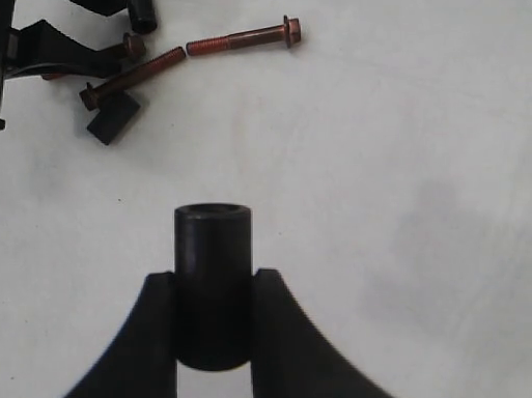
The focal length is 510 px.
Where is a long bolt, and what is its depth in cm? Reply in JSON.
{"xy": [92, 97], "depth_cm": 31.4}
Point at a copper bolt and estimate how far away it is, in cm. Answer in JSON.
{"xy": [288, 32], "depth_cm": 30.3}
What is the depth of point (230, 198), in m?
0.30
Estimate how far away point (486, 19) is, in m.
0.29
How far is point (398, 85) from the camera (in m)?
0.29
